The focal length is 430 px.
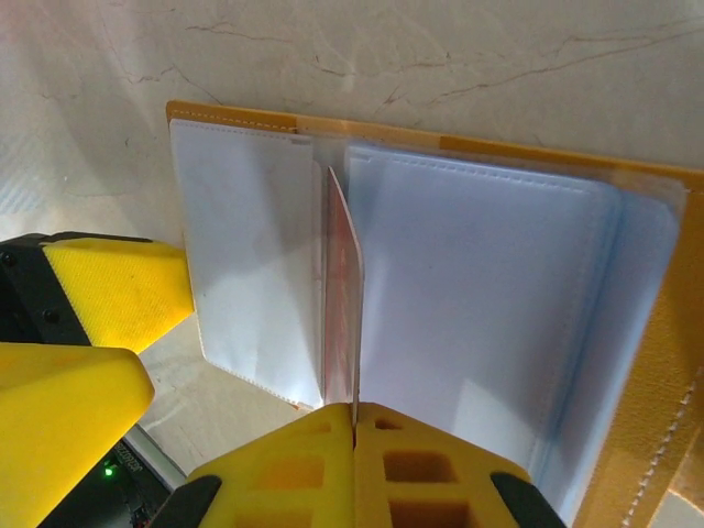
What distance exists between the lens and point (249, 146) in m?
0.123

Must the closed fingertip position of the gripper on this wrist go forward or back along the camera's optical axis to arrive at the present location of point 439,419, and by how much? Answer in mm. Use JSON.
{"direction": "forward", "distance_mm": 21}

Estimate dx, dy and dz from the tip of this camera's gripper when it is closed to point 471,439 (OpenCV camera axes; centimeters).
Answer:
(3.0, 0.9, 1.7)

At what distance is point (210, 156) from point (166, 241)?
0.075 m

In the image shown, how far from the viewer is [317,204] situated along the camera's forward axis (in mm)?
118

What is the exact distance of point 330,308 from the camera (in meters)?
0.124

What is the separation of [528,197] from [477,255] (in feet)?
0.054

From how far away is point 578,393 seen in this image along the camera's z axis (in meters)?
0.091

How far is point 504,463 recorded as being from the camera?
65 mm

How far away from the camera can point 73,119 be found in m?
0.219

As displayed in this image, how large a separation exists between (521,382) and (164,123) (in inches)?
6.01

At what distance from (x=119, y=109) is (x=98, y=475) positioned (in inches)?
10.78

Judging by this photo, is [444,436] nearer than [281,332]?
Yes

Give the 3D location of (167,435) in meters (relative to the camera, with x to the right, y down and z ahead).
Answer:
(-0.113, 0.106, 0.269)

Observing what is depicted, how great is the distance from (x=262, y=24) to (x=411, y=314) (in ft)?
0.293

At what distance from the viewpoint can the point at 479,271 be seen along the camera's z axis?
9.4cm

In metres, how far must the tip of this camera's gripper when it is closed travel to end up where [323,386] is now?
0.048

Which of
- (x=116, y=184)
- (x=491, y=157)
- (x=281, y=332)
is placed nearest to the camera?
(x=491, y=157)

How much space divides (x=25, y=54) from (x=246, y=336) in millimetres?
210

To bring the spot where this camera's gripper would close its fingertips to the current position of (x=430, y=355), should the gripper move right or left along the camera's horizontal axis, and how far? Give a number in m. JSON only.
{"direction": "right", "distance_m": 0.020}

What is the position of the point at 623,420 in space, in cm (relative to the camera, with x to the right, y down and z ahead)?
(5.6, 3.1, 8.7)

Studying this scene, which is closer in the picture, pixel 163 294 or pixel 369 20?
pixel 369 20

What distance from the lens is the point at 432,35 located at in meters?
0.091

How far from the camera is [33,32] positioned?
217 millimetres

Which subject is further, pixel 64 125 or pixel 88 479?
pixel 88 479

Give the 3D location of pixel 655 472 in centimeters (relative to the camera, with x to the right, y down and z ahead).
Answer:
(6.2, 4.2, 8.6)

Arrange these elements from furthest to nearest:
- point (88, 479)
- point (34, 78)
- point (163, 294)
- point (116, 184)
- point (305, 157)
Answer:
point (88, 479) → point (34, 78) → point (116, 184) → point (163, 294) → point (305, 157)
